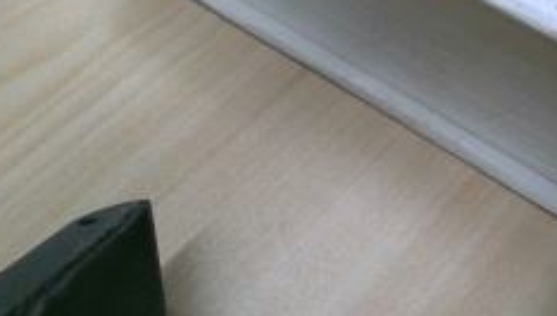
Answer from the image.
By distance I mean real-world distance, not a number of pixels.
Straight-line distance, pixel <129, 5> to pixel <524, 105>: 11 centimetres.
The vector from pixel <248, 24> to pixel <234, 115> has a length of 3 centimetres.
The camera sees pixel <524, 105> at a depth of 9 centimetres.
